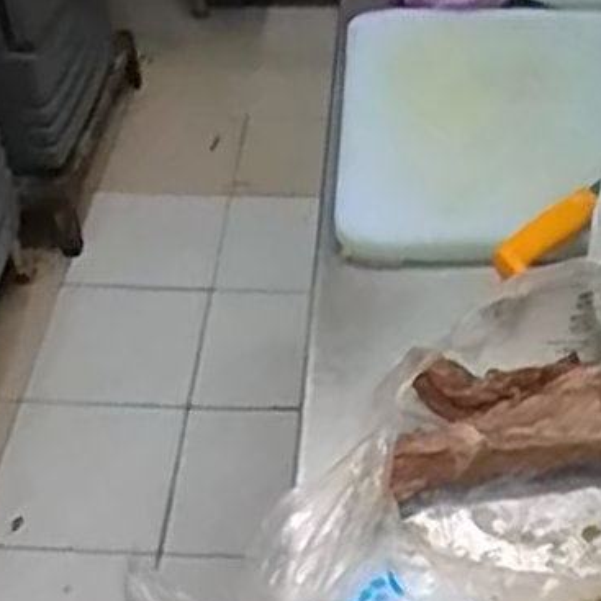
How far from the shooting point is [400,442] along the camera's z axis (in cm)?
73.0

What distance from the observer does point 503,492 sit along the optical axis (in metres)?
0.76

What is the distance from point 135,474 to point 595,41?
106.2 cm

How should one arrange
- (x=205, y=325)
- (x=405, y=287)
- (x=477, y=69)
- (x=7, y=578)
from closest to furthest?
(x=405, y=287) < (x=477, y=69) < (x=7, y=578) < (x=205, y=325)

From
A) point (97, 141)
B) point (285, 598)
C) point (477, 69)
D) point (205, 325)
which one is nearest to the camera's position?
point (285, 598)

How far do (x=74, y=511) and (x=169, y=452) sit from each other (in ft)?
0.59

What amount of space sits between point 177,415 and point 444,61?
932mm

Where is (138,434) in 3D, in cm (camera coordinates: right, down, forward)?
(-27.3, 22.6, 185.2)

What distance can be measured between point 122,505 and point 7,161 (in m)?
0.70

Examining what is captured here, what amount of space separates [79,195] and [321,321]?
149.7cm

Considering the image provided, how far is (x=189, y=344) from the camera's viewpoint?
6.978ft

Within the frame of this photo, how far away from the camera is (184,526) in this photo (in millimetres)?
1833

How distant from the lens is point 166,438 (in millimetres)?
1853

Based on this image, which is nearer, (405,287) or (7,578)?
(405,287)

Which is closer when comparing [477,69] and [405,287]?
[405,287]

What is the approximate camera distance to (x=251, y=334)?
2.14 m

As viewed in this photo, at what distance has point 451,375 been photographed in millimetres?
781

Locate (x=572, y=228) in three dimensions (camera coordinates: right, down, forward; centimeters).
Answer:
(22.4, -5.9, 88.7)

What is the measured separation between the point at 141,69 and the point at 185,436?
1.25m

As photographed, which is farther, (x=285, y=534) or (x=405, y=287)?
(x=405, y=287)

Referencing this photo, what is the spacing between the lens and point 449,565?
68.6cm

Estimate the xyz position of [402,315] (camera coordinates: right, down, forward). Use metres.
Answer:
(0.081, 0.012, 0.867)

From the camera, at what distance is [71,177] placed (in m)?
2.27
